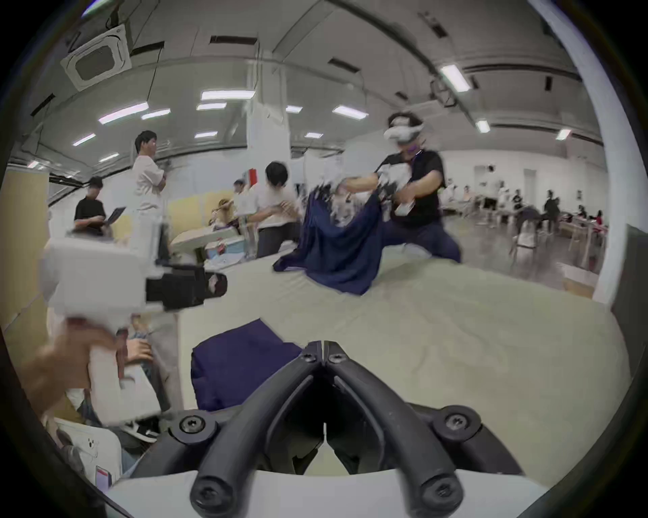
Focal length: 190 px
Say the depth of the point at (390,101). ~6.36 m
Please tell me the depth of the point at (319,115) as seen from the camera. ~7.94 m
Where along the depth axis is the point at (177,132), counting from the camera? ~5.05 m
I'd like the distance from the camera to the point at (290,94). ~5.85 m
